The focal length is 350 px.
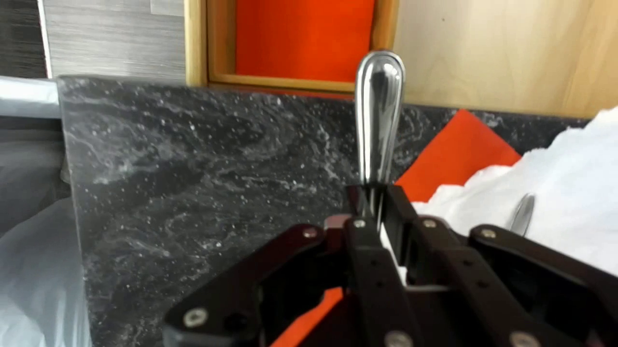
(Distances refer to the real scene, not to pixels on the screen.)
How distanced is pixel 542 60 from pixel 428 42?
11.9 cm

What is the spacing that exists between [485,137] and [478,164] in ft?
0.06

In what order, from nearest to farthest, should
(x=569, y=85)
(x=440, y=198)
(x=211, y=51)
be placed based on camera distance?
1. (x=440, y=198)
2. (x=211, y=51)
3. (x=569, y=85)

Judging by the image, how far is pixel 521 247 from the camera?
112mm

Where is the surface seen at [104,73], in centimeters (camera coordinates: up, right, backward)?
(29.7, -60.5, -103.5)

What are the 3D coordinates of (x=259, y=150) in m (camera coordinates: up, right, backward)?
(0.015, -0.033, -0.227)

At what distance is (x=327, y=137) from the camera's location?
0.23 m

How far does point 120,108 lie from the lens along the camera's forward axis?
0.22m

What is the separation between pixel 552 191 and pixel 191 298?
0.793 feet

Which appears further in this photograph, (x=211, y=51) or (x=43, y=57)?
(x=43, y=57)

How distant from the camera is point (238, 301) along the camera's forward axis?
0.09 m

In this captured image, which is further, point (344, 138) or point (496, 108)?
point (496, 108)

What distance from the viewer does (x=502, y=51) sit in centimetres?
35.7

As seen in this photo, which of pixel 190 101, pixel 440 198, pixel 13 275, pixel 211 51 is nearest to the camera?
pixel 190 101

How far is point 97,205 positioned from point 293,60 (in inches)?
8.32

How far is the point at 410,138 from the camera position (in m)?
0.23

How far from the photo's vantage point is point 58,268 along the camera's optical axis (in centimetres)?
56.8

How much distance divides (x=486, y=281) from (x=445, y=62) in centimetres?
31.8

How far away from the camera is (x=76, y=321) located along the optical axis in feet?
1.66

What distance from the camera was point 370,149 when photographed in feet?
0.54

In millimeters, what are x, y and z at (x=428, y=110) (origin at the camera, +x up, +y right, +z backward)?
(40, 73, -221)

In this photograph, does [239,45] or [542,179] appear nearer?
[542,179]

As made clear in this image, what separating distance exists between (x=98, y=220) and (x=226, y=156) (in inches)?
3.93
